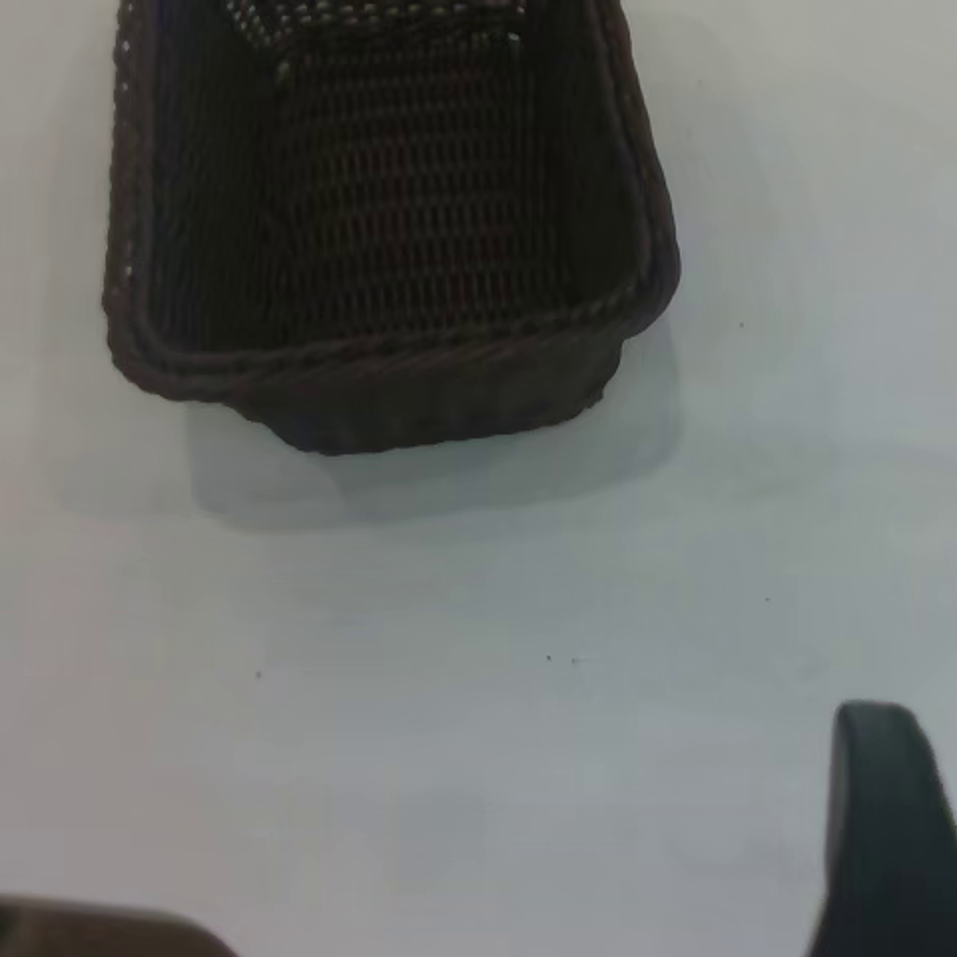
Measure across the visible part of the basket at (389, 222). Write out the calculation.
Physical size ~ 19.7 cm
Opposite edges: (108, 228), (674, 228)
Size in pixels = 674 - 108 = 566 px
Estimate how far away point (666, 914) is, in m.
0.41
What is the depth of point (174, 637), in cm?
46.2
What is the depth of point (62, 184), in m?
0.58
